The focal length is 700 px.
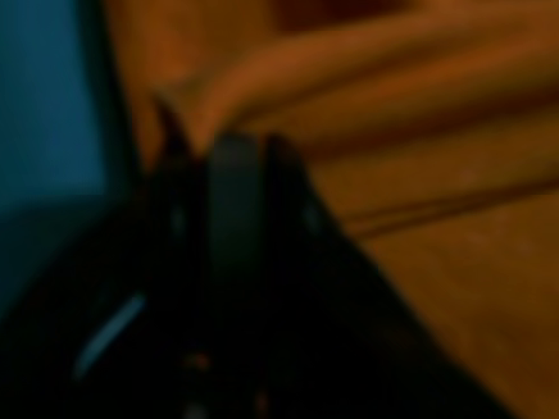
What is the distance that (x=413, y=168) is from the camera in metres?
0.160

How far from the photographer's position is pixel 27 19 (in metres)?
0.160

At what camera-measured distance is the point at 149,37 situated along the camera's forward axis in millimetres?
162

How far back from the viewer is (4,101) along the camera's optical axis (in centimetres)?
15.5

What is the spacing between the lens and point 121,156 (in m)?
0.157

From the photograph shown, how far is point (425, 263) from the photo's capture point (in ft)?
0.526

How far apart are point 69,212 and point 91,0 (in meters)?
0.051

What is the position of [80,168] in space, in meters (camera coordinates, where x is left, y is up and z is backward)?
(0.045, 0.009, -0.155)

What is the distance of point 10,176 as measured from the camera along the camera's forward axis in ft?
0.498

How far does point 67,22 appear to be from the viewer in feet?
0.530

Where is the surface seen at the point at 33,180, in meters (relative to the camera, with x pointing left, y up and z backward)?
(0.055, 0.006, -0.152)

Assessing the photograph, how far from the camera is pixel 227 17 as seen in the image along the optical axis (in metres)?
0.168

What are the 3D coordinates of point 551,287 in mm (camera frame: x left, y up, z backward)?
(-61, -18, -162)

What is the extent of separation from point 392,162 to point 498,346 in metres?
0.047
